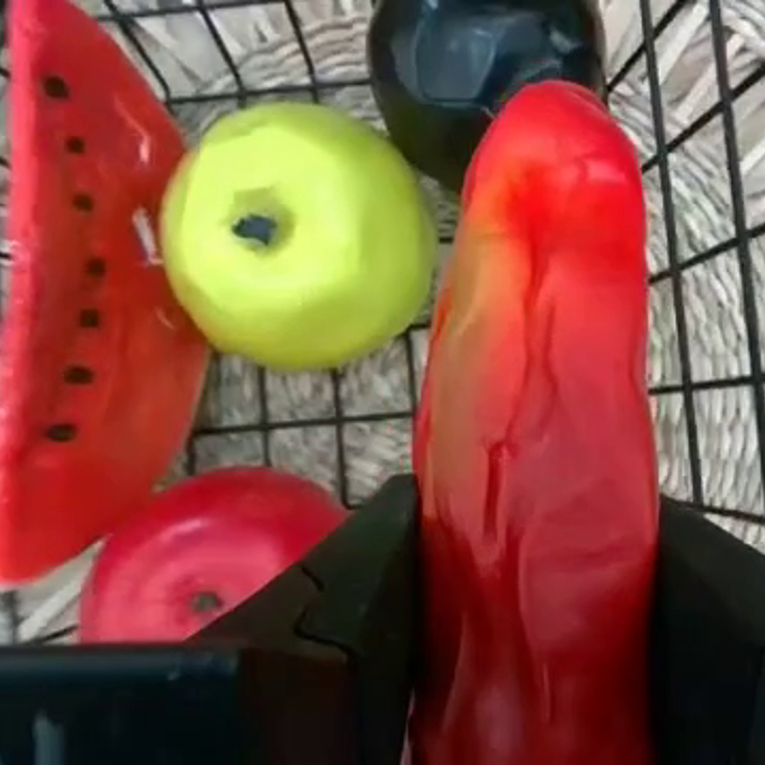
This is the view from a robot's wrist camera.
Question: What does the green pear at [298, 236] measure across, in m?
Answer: 0.066

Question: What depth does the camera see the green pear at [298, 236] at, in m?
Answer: 0.165

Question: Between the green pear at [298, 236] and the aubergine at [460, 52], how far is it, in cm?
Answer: 5.9

